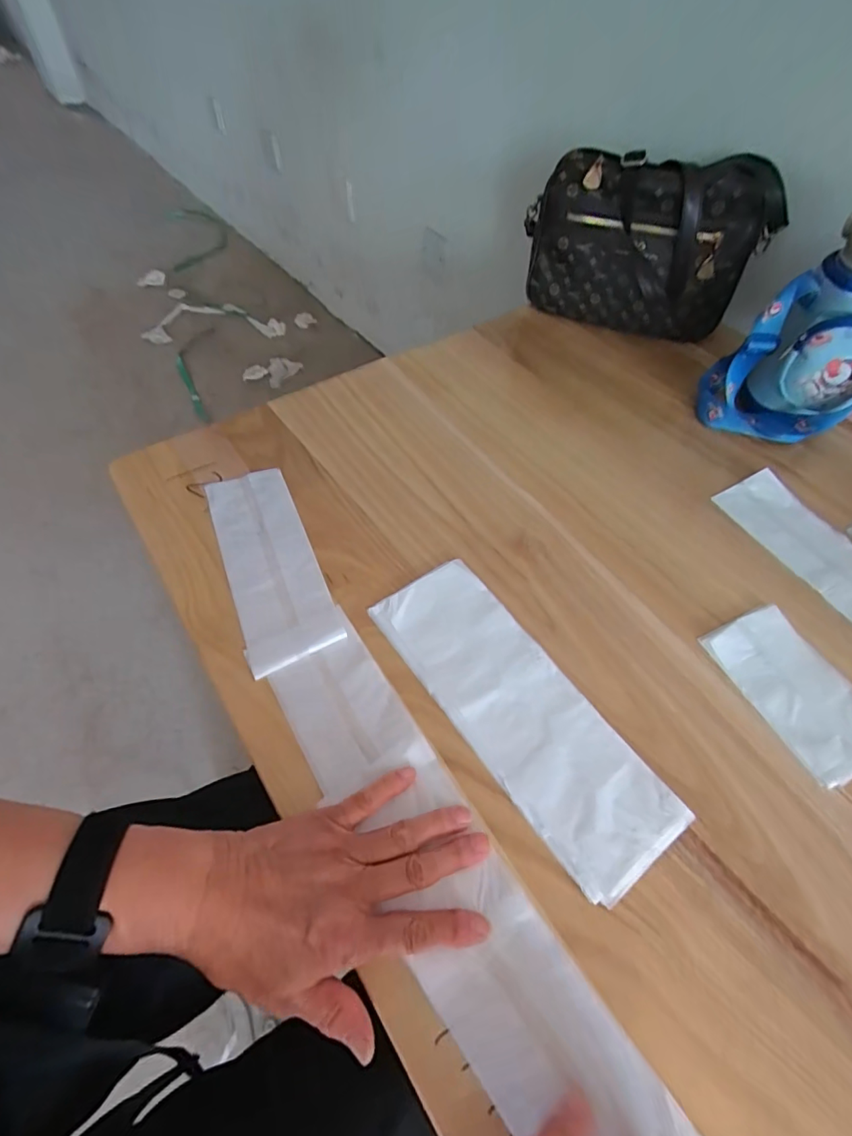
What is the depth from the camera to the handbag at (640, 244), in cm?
60.8
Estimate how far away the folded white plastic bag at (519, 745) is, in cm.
36.9
